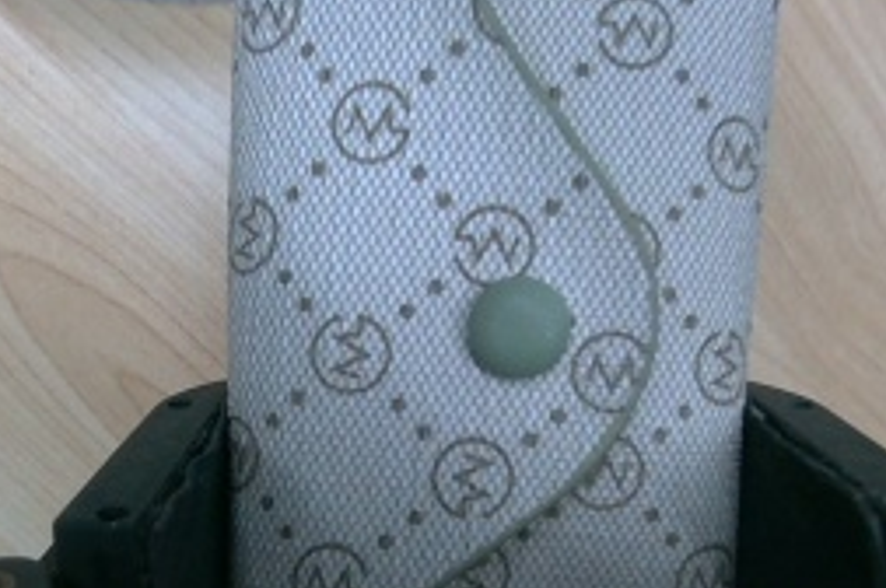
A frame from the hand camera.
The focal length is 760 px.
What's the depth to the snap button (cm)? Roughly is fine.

approx. 8 centimeters

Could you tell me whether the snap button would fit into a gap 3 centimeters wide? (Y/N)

Y

